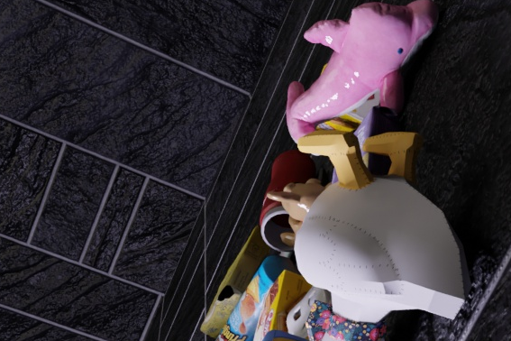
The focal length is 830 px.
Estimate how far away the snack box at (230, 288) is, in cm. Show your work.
Edge pixels: (262, 239), (203, 333)
True size across the view ≈ 18.4 cm
Apparent size = sqrt((262 - 203)^2 + (333 - 239)^2) = 111 px
Depth = focal length * true size / apparent size = 830 * 18.4 / 111 = 137.6 cm
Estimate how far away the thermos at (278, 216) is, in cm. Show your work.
Edge pixels: (303, 152), (267, 245)
True size across the view ≈ 16.2 cm
Apparent size = sqrt((303 - 267)^2 + (245 - 152)^2) = 100 px
Depth = focal length * true size / apparent size = 830 * 16.2 / 100 = 134.5 cm
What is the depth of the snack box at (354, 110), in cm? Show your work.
Edge pixels: (316, 128), (379, 90)
True size across the view ≈ 11.6 cm
Apparent size = sqrt((379 - 316)^2 + (128 - 90)^2) = 74 px
Depth = focal length * true size / apparent size = 830 * 11.6 / 74 = 130.1 cm
